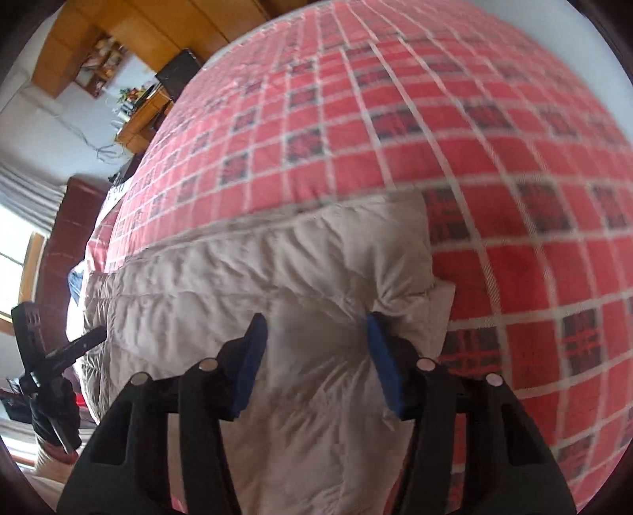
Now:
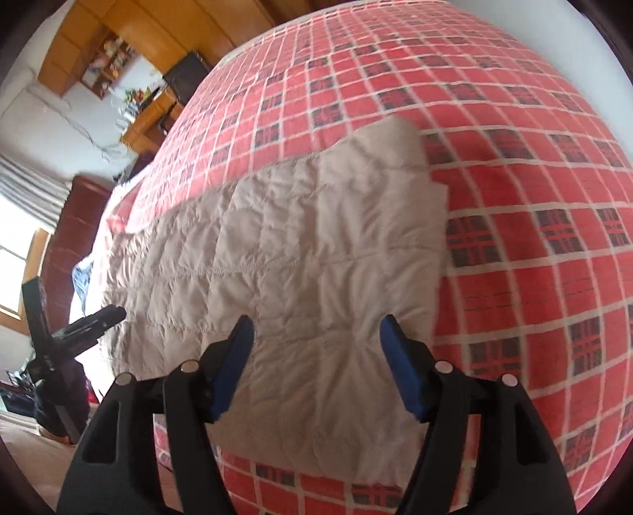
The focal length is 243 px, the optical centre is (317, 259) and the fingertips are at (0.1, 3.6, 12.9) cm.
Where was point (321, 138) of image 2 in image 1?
[294, 180]
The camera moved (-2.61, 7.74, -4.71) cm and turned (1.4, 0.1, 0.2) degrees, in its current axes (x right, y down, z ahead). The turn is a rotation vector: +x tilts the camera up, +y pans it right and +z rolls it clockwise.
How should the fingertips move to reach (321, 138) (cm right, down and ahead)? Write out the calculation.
Same point in image 1: (294, 180)
Lens distortion: too large to triangulate
Estimated depth ≈ 26.4 cm
Right of the camera ≈ 0.4 cm
Down from the camera ≈ -14.5 cm
From the fingertips = (right, down, depth) − fingertips = (0.4, -14.5, 26.4) − (0.1, 3.6, 12.9) = (0.3, -18.1, 13.5) cm
If I closed now, would that point be between the fingertips? no
